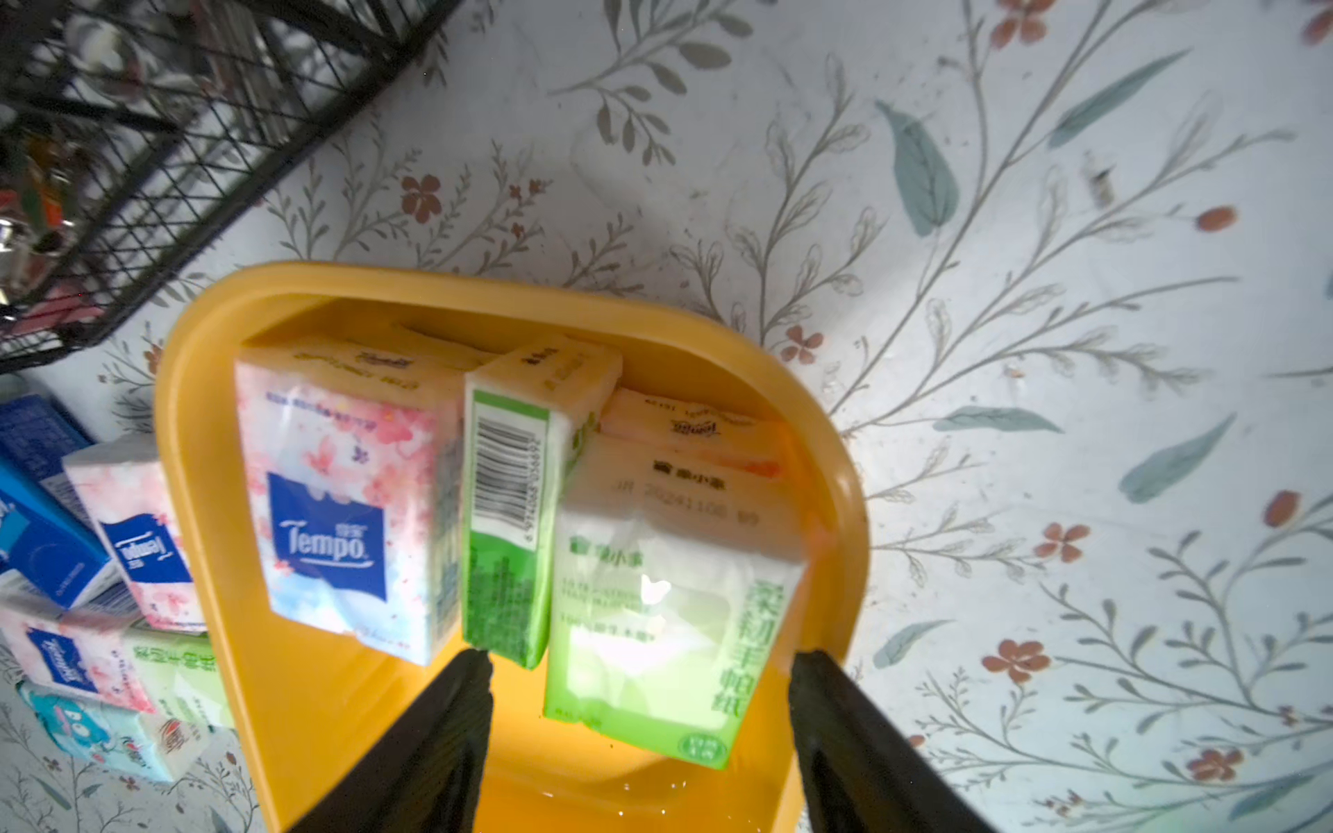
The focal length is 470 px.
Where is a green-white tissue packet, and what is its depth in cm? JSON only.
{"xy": [677, 533], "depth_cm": 9.9}
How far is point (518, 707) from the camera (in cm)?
21.2
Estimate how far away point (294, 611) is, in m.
0.135
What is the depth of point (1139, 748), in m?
0.173
